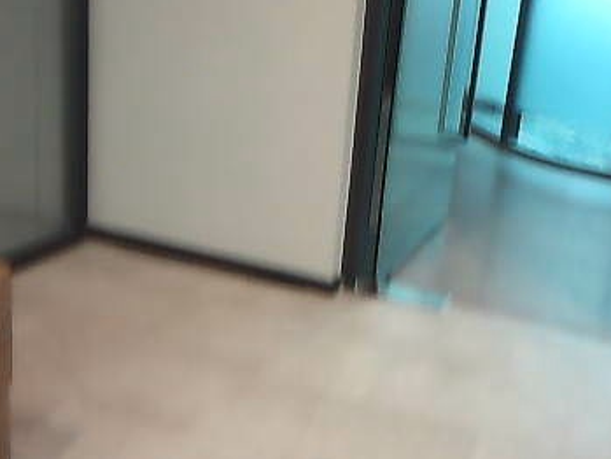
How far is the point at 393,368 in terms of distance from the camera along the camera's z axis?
2234 millimetres

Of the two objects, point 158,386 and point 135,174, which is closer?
point 158,386

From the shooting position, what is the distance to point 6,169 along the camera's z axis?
104.06 inches

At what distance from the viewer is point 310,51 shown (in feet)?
8.090

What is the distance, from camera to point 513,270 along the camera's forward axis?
3012mm

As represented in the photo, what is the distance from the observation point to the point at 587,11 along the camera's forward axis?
3.708 meters

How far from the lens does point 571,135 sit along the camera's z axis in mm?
3959

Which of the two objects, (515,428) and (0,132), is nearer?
(515,428)

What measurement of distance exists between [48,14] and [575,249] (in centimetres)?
219.3

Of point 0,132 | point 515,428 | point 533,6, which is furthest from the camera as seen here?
point 533,6

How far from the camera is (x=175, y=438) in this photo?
1.884 metres

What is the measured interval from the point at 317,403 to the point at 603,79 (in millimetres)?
2525

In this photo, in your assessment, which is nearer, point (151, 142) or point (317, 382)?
point (317, 382)

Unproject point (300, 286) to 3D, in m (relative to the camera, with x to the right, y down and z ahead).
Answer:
(-0.016, 0.193, 2.738)

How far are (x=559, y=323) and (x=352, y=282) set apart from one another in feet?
2.325

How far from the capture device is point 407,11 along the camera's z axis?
2.408 m

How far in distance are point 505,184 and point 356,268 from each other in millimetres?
1815

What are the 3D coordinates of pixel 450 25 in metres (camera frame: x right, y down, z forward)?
(0.558, -0.792, 3.009)

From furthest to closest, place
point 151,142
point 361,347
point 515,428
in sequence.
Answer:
point 151,142
point 361,347
point 515,428

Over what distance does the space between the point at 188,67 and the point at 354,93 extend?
57.6 cm

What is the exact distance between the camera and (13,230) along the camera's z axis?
273.4 centimetres

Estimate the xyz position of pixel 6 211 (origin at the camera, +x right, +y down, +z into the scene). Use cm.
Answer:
(-93.3, -6.2, 268.8)

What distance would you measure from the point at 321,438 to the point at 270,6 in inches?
52.06
